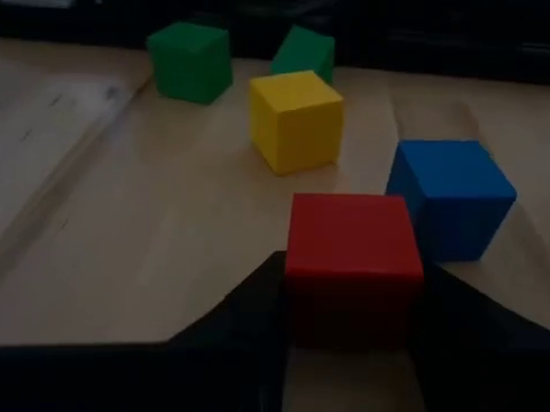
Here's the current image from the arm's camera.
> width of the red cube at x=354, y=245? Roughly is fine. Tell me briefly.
Looks like 30 mm.
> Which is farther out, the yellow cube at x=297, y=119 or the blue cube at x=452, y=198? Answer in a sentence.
The yellow cube is the farther one.
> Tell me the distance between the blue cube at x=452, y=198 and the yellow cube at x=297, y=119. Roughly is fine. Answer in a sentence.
I'd say 68 mm.
